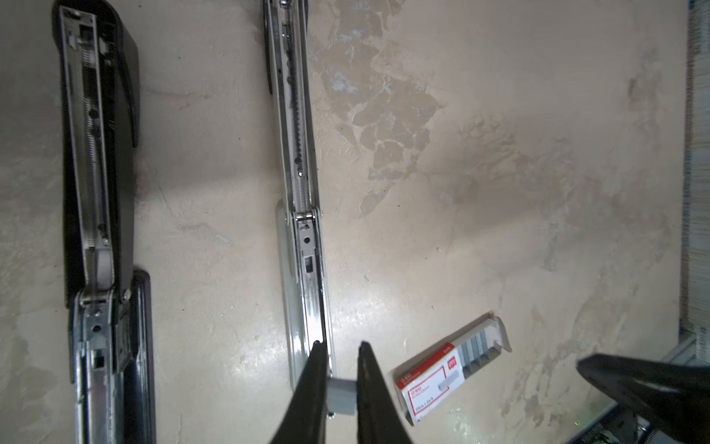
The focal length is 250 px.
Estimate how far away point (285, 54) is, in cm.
15.6
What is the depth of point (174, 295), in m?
0.168
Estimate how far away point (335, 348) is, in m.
0.211
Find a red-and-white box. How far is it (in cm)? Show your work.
Pixel: (430, 383)
Edges: (405, 403), (459, 357)
Apparent size = sqrt((459 - 405)^2 + (403 - 357)^2) = 71 px
Physical size: about 6.7 cm
Depth = focal length * physical size / apparent size = 250 * 6.7 / 71 = 23.6 cm
